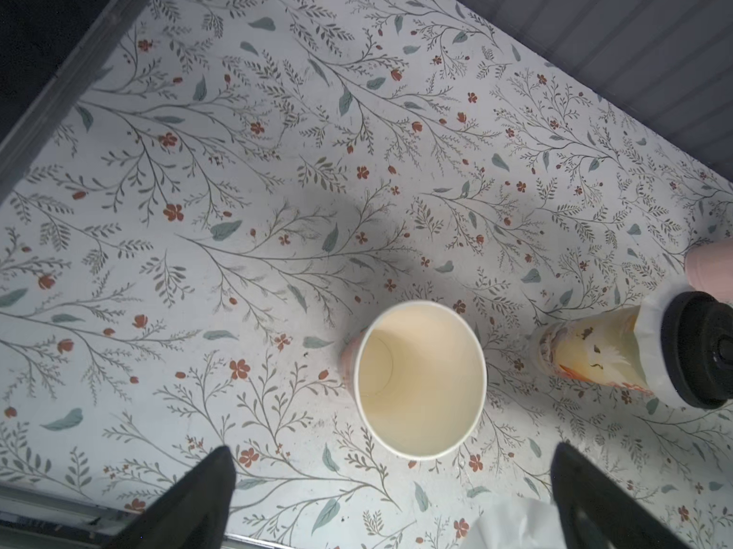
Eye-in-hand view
How far are the fingers' ends from the black lid near (x=712, y=352)? Report lengths in cm.
Answer: 29cm.
